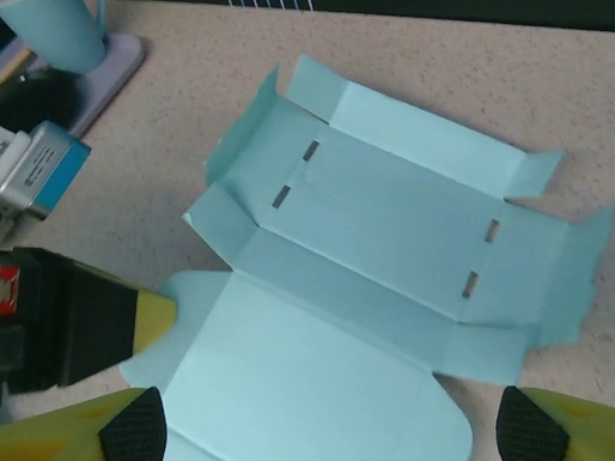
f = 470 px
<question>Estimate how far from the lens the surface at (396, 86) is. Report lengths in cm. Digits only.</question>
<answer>43.2</answer>
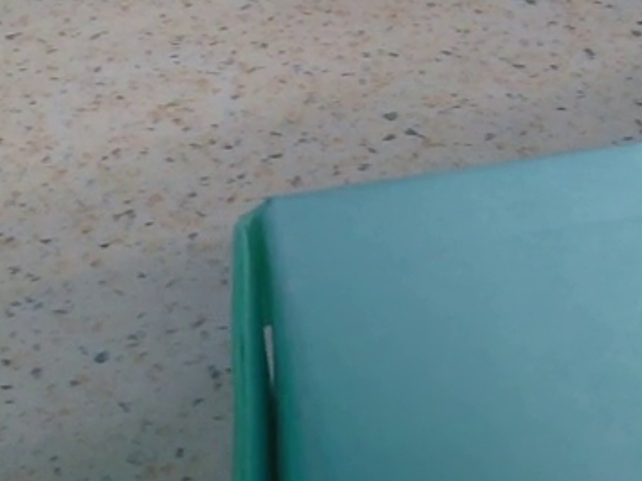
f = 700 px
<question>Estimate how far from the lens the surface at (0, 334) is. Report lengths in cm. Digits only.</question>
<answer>16.6</answer>
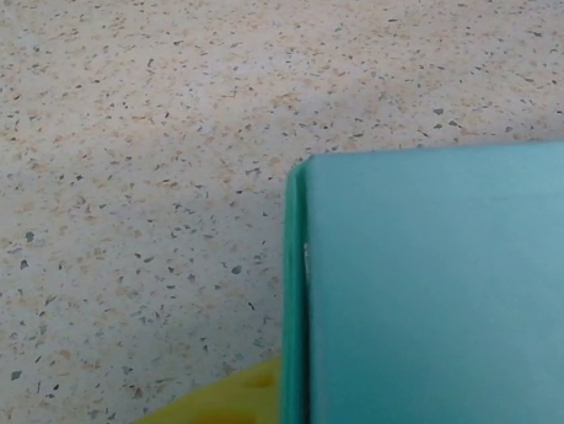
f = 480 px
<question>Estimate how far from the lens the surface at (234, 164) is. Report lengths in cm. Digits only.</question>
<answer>19.4</answer>
